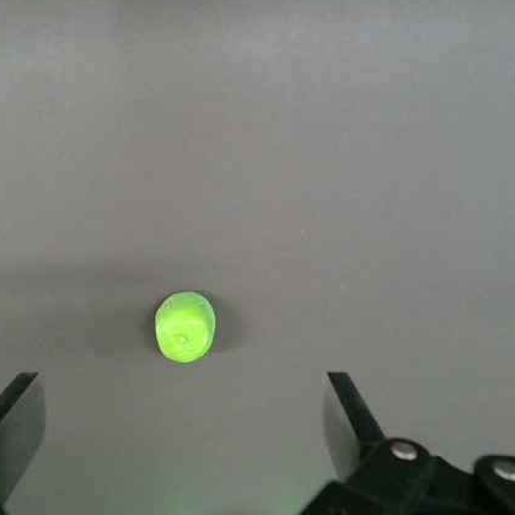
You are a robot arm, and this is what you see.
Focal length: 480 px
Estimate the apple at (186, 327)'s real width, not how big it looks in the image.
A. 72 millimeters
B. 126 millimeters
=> A
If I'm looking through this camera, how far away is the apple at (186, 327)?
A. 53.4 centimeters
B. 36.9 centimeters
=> A
